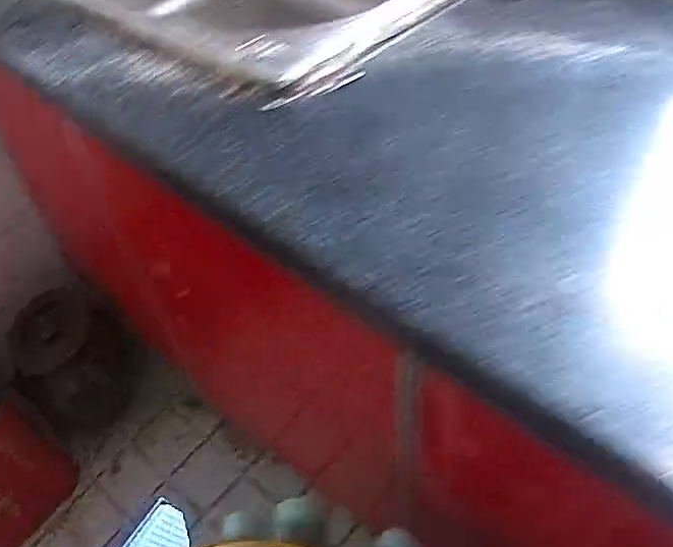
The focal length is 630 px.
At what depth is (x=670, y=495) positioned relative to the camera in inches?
7.13

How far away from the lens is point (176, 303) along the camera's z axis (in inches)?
26.13

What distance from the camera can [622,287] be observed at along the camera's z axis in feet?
0.759

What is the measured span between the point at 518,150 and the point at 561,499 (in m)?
0.204

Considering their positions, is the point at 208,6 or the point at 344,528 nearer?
the point at 208,6

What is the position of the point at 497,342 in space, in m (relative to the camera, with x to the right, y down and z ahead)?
(0.058, 0.025, 0.222)

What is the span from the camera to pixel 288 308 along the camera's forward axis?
16.88 inches

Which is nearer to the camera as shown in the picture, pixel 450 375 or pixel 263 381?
pixel 450 375

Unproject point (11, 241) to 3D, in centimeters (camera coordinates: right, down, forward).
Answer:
(-56.4, -6.3, 97.8)

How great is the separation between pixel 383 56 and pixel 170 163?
13.2cm

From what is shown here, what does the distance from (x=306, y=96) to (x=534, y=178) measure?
12.6cm

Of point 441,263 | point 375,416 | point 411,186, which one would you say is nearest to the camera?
point 441,263

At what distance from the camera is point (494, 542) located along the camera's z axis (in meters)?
0.479

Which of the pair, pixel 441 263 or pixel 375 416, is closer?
pixel 441 263

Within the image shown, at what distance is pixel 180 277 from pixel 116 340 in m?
0.503

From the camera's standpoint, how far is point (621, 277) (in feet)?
0.769

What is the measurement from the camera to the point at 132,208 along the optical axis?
544 millimetres

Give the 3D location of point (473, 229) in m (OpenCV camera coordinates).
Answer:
(0.057, -0.019, 0.255)

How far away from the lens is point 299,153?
0.292 metres

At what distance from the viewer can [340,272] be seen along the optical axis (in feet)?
0.812

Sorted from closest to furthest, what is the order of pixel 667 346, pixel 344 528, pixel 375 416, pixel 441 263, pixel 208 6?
pixel 667 346 < pixel 441 263 < pixel 375 416 < pixel 208 6 < pixel 344 528

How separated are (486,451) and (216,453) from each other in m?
0.749

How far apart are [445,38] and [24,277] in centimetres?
94.0
